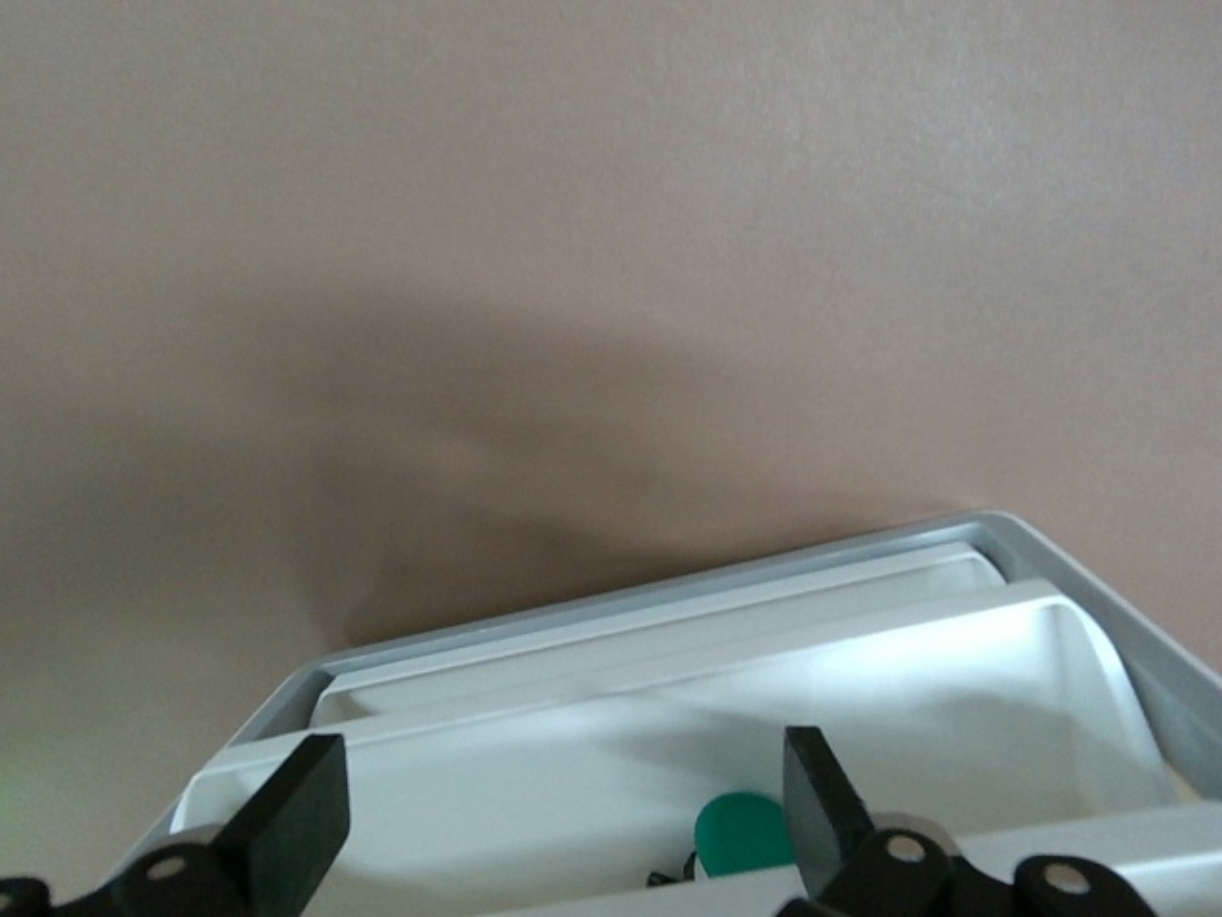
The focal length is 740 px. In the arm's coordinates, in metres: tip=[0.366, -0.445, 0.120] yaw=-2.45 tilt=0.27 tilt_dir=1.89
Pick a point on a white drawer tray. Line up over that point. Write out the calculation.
White drawer tray: pixel (631, 669)
Where the gripper would land: (621, 521)
Error right in the image ≈ 0.011 m
Error up in the image ≈ -0.008 m
Image right, in the arm's axes = (cos(yaw), sin(yaw)) = (cos(-2.45), sin(-2.45)) = (-0.770, -0.638)
Image up, in the arm's axes = (-sin(yaw), cos(yaw)) = (0.638, -0.770)
Move = error right × image right + error up × image up = 0.011 × (-0.770, -0.638) + (-0.008) × (0.638, -0.770) = (-0.014, -0.001) m
New position = tip + move = (0.366, -0.445) + (-0.014, -0.001) = (0.352, -0.446) m
Length of the move = √((-0.014)² + (-0.001)²) = 0.014 m
Lined up before moving (within 0.02 m)? 0.014 < 0.02, so yes
